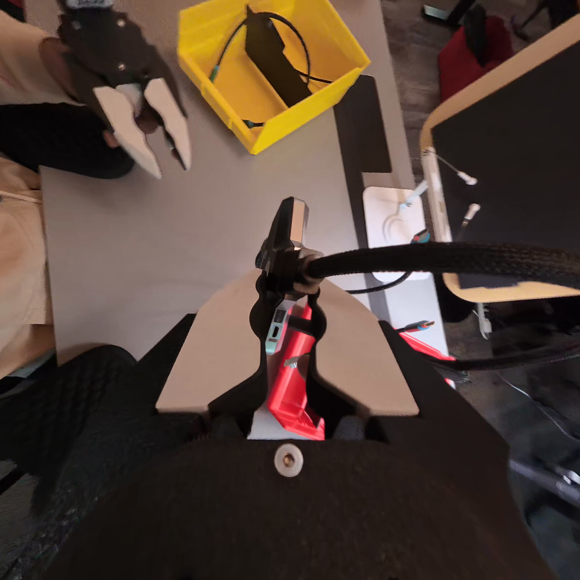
Q1. Ranking the surface at 232,247 and the HDMI switch at 290,232 by distance from the camera, which comes out farther?
A1. The more distant is the surface at 232,247.

Q2. Depth estimate for the surface at 26,229, please.
A2. About 35.8 centimeters from the camera.

Q3. farther from camera: the surface at 517,517 than the surface at 363,237?
A3. No

Q4. Which object lies further away from the lens, the surface at 537,210 or the surface at 341,290?
A4. That's the surface at 537,210.

